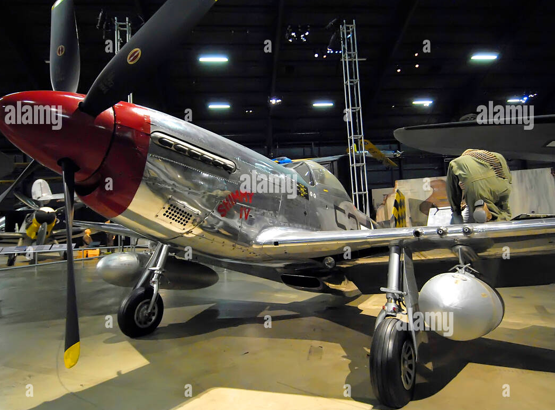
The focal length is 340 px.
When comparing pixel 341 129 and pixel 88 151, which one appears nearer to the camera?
pixel 88 151

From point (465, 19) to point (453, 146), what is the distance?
13.1 metres

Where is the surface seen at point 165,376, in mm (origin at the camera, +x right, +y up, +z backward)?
(-846, -1293, -2520)

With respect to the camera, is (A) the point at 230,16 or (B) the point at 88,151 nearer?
(B) the point at 88,151

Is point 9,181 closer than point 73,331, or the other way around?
point 73,331

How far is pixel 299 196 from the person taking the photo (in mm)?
3732

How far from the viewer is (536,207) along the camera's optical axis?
1063 centimetres

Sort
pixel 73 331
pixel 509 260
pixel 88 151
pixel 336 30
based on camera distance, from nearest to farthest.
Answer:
pixel 73 331 → pixel 88 151 → pixel 509 260 → pixel 336 30

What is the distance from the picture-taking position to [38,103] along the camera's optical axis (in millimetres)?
1997

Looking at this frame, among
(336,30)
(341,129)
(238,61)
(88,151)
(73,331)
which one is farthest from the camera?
(341,129)

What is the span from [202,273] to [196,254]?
1.05 meters

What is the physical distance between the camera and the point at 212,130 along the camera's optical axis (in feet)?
54.7

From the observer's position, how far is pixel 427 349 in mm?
3113

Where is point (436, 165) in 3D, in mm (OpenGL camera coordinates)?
(9900, 2484, -21547)

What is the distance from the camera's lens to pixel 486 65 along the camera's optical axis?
46.3 ft

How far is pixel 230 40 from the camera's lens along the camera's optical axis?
12428 millimetres

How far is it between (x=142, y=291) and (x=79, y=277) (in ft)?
18.1

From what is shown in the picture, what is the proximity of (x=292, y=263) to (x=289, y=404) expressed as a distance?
1622mm

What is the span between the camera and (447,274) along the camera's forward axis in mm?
2359

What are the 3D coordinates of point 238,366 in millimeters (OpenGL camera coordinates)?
(-319, -1300, -2708)

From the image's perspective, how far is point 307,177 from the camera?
13.8 feet

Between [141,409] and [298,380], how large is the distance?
106 centimetres

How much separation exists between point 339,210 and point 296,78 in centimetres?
1136
